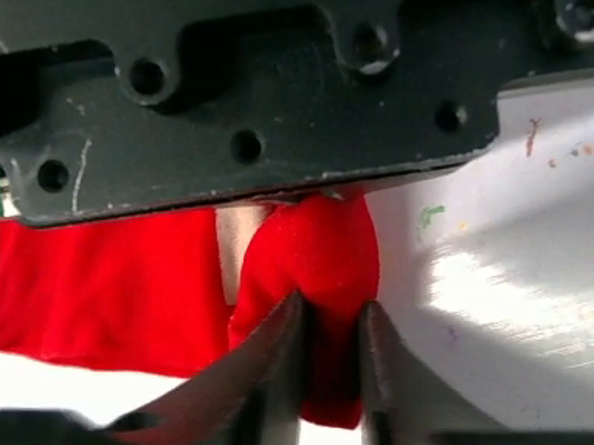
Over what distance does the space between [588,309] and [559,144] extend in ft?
0.12

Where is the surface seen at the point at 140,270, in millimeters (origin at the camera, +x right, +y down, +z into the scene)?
(-49, 15, 199)

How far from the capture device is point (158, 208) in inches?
2.78

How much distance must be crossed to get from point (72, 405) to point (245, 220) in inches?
4.15

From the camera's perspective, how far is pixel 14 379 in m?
0.25

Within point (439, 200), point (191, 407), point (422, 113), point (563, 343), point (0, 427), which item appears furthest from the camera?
point (439, 200)

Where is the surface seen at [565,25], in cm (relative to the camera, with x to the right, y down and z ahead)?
(2.4, -1.8, 5.3)

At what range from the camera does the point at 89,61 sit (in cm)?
6.3

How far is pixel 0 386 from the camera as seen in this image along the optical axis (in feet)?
0.83

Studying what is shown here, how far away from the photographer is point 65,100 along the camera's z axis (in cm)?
6.4

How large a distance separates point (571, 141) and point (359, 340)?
0.07 metres

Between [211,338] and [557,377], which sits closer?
[557,377]

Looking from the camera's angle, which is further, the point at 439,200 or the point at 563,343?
the point at 439,200

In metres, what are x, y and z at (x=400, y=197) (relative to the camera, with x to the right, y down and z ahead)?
(0.027, -0.006, 0.157)

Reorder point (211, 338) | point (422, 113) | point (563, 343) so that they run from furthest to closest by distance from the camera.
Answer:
point (211, 338)
point (563, 343)
point (422, 113)

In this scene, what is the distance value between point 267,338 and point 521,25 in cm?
7.2

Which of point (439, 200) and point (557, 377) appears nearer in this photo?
point (557, 377)

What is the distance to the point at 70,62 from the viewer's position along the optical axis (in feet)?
0.21

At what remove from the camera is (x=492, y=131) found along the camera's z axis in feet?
0.19

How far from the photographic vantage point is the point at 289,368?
4.83 inches

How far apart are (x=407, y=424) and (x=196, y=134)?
0.04 m

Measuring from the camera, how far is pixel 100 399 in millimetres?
217

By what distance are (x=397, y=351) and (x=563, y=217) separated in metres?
0.06
